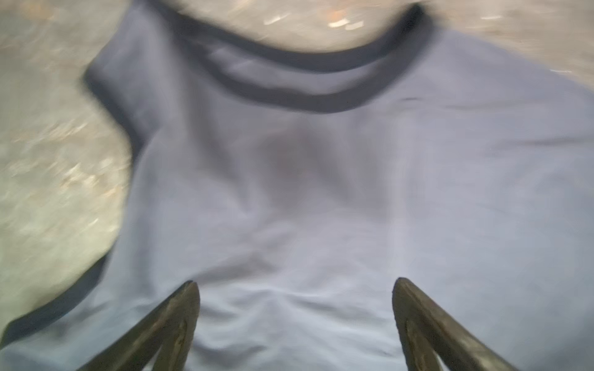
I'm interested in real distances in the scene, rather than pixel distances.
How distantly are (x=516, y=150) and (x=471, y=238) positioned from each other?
0.307ft

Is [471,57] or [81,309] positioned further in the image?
[471,57]

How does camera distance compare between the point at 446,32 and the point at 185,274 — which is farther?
the point at 446,32

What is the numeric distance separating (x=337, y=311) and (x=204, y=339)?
114mm

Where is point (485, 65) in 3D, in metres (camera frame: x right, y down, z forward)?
(0.183, -0.104, 0.200)

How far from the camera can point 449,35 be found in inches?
7.75

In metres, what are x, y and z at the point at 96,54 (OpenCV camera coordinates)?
(-0.164, -0.096, 0.170)

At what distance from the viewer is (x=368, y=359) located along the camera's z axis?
182 mm

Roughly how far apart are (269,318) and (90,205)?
0.169m

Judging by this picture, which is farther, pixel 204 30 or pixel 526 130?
pixel 526 130

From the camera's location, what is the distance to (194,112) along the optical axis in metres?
0.174

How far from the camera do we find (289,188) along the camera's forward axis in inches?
7.08

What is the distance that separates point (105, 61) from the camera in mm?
170

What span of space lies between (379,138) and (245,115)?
4.74 inches

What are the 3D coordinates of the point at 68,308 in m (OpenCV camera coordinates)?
(-0.180, 0.095, 0.164)

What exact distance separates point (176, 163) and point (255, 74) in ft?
0.319

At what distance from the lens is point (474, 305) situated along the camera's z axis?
19.2 cm

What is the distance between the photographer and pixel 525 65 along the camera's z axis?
204mm

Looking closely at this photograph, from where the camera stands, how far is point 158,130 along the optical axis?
6.77 inches

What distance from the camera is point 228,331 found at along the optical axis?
0.173 m

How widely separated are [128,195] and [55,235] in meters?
0.062
